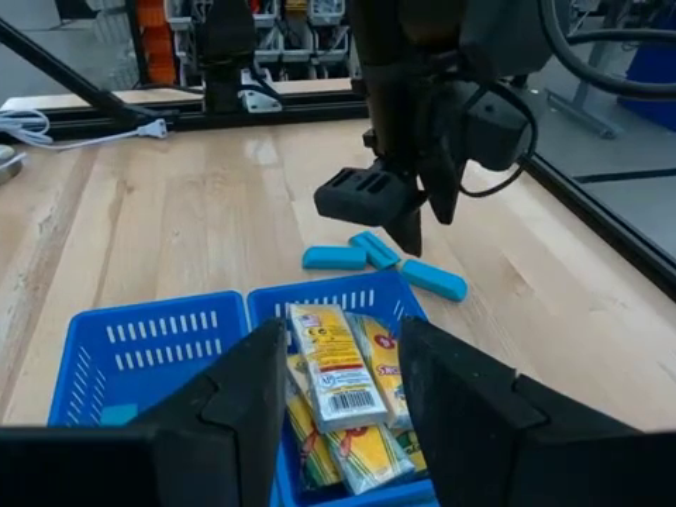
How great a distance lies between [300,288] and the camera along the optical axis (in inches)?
12.64

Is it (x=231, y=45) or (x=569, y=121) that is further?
(x=569, y=121)

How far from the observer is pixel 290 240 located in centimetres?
46.2

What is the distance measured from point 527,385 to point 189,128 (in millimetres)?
670

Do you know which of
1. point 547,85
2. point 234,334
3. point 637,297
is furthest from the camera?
point 547,85

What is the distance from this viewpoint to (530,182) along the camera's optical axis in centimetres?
57.9

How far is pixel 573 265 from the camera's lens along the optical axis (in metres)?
0.453

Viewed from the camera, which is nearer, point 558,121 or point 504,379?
point 504,379

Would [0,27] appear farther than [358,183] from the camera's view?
Yes

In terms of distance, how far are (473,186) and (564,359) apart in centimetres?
26.0

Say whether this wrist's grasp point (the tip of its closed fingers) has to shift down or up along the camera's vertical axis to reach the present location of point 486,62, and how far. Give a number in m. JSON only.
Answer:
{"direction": "up", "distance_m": 0.114}

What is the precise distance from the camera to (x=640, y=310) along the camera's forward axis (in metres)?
0.406

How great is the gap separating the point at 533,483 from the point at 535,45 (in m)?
0.238

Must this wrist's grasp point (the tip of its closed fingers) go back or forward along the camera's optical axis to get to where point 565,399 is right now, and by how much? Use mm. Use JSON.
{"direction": "back", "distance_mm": 41}

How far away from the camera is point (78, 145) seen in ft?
1.970

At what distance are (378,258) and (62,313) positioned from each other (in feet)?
0.921

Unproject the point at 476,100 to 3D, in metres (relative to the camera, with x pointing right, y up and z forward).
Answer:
(0.084, 0.093, 0.285)

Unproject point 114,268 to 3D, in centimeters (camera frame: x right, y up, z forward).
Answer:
(-21.3, -1.4, 41.4)

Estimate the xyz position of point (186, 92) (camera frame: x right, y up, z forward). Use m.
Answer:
(-0.249, 0.265, 0.724)

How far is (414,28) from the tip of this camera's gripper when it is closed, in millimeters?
196

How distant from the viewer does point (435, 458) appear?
0.086m

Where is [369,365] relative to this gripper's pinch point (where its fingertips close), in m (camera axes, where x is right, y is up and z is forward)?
(0.019, -0.051, 0.179)

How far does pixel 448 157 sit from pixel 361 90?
0.075 m

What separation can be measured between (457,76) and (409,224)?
4.28 inches

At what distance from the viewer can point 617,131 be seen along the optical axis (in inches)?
111.88

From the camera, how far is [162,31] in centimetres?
249.6

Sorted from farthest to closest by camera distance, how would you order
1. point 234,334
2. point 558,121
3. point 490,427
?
point 558,121 → point 234,334 → point 490,427
